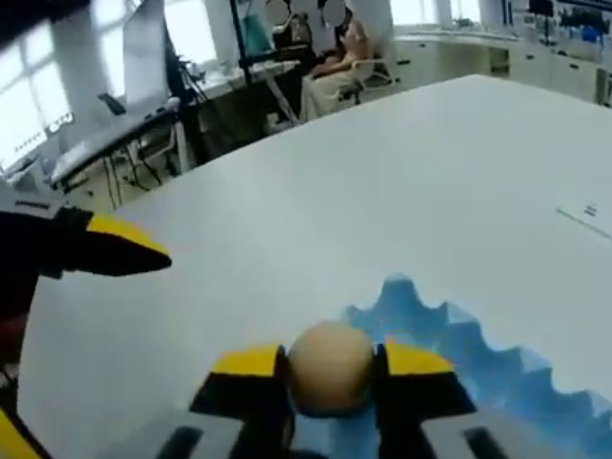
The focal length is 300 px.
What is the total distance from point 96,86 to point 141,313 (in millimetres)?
4205

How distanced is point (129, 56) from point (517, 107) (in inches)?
34.73

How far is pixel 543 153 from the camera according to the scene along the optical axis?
293 mm

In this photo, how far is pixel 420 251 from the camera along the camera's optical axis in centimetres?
22.1

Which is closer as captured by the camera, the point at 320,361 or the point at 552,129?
the point at 320,361

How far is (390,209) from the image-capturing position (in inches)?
10.68

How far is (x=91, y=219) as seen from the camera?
12.2 cm

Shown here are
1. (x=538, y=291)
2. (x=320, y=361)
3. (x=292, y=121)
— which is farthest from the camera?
(x=292, y=121)

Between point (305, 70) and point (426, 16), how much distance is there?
4.273 meters

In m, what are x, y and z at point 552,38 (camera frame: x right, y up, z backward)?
(4.106, 3.184, -2.827)

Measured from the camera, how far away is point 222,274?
24.8cm

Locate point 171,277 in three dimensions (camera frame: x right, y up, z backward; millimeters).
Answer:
(-128, -47, -258)

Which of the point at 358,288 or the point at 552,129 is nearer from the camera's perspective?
the point at 358,288

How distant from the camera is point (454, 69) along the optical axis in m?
2.400

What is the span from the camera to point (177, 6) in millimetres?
2976

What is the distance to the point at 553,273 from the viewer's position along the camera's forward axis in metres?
0.163

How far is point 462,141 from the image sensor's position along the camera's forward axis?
360 mm

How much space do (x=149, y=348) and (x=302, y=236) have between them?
0.166m

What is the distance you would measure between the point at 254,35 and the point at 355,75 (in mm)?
854

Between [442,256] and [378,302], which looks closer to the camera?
[378,302]

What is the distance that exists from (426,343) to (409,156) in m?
0.272

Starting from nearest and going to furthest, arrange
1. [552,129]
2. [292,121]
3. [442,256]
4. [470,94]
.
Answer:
1. [442,256]
2. [552,129]
3. [470,94]
4. [292,121]

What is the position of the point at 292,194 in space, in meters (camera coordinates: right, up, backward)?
(-0.015, 0.040, -0.332)
